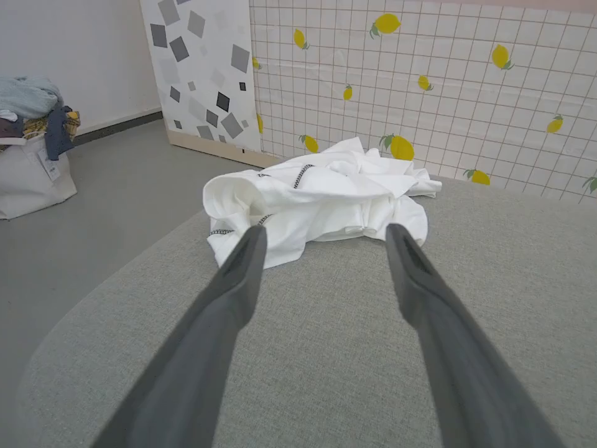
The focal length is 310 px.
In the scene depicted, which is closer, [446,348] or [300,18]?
[446,348]

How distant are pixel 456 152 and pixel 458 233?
68.8cm

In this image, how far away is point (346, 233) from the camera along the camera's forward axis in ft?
1.075

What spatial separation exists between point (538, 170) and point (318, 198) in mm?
870

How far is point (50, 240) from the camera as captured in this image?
0.998 m

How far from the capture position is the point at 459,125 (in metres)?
0.873

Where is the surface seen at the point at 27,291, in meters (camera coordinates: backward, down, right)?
(-0.830, 0.180, -0.724)

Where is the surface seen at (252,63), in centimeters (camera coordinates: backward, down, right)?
(-109.6, -58.6, -16.9)

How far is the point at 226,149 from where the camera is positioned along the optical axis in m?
1.385

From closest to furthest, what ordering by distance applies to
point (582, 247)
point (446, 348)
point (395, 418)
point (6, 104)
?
point (446, 348) < point (395, 418) < point (582, 247) < point (6, 104)

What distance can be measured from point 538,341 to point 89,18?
196.5 centimetres

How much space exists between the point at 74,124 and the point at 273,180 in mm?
1199

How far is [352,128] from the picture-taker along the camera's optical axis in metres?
1.040

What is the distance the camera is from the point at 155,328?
10.61 inches

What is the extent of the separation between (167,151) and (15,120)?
629 mm

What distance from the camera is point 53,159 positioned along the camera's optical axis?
1.087 m

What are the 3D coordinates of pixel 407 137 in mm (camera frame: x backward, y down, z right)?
(-967, -281, 353)

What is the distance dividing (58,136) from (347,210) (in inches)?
47.47

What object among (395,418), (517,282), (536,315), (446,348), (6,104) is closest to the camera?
(446,348)

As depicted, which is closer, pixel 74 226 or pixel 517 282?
pixel 517 282

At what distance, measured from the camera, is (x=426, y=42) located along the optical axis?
80.7 centimetres

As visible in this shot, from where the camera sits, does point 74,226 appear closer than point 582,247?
No

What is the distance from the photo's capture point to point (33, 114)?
3.301 ft
